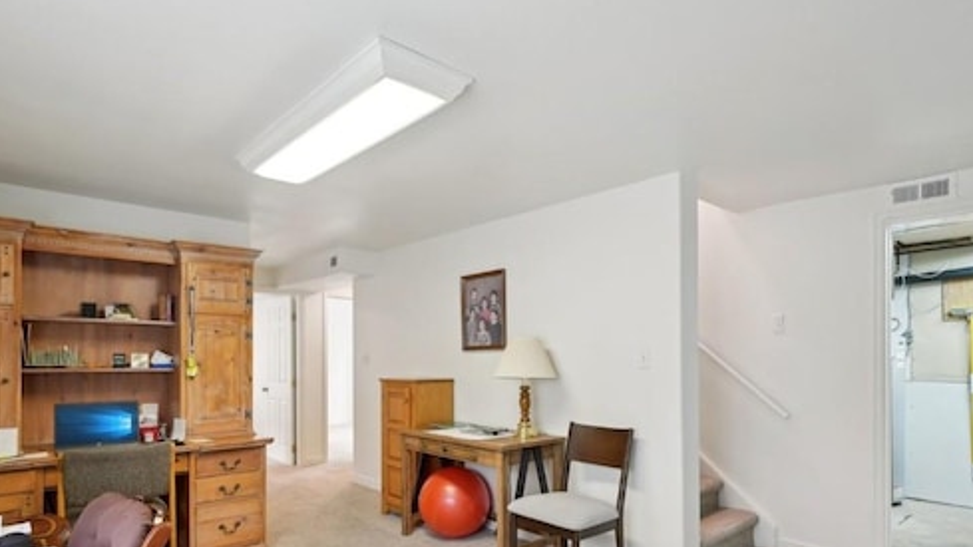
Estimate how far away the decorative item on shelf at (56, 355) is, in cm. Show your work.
Edge pixels: (26, 358), (80, 358)
True size ≈ 31.0 cm
Size in pixels = 80 - 26 = 54 px
Focal length ≈ 570 px
Depth = focal length · true size / size in pixels = 570 · 31.0 / 54 = 327.2 cm
